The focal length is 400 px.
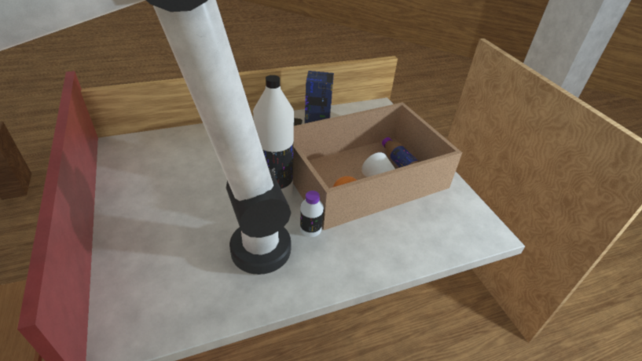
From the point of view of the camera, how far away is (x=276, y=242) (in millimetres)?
846

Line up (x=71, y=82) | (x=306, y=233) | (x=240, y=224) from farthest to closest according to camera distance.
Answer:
1. (x=71, y=82)
2. (x=306, y=233)
3. (x=240, y=224)

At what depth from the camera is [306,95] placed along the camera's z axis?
1.119 m

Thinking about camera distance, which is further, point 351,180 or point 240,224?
point 351,180

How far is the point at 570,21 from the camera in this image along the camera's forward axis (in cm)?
213.6

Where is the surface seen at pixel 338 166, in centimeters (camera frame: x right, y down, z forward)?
(4.8, -3.8, 111.9)

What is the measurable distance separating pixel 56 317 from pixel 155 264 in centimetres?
24.4

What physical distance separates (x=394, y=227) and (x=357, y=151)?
0.297m

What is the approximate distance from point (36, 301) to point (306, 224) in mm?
499

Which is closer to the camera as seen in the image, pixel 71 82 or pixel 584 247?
pixel 71 82

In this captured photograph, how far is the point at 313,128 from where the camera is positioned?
106.8 centimetres

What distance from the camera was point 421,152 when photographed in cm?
113.6

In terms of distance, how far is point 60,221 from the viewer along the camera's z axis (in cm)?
70.8

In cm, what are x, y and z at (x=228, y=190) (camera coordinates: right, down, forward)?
(-18.0, 1.9, 79.1)

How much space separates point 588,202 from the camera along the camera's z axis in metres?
1.143

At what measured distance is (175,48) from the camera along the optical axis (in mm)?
528

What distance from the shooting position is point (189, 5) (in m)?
0.472

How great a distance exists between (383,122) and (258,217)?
579mm

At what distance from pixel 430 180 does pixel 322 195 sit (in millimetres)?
301

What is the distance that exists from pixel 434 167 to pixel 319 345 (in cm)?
81.4

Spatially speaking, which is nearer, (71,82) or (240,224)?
(240,224)

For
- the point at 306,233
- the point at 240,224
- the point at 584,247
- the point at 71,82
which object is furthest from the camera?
the point at 584,247

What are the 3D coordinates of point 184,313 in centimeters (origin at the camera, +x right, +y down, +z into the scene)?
(-25.8, 25.2, 76.7)
